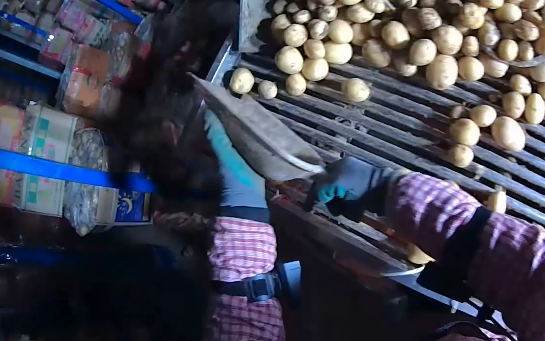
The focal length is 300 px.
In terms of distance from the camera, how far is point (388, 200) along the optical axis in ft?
1.181

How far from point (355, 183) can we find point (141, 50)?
71.13 inches

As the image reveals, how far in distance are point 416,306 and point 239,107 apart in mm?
1123

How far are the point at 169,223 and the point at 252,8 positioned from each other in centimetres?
111.8

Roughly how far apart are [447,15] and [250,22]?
426 mm

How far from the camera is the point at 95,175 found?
3.185 feet

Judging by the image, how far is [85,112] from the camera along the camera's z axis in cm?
142.9

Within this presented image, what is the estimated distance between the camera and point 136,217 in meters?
1.112

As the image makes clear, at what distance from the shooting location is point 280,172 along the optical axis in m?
0.416

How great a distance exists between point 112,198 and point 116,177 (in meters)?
0.080

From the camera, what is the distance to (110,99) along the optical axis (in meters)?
1.622

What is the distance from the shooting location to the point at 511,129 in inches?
15.24

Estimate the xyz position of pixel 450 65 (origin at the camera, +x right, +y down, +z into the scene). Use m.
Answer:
(0.306, -0.187, 0.439)

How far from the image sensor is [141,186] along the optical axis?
3.635 feet

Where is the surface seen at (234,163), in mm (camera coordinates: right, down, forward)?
(-51, -9, 410)

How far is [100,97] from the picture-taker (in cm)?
157.1

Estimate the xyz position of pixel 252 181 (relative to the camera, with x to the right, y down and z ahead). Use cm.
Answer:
(-2.8, 1.5, 42.0)
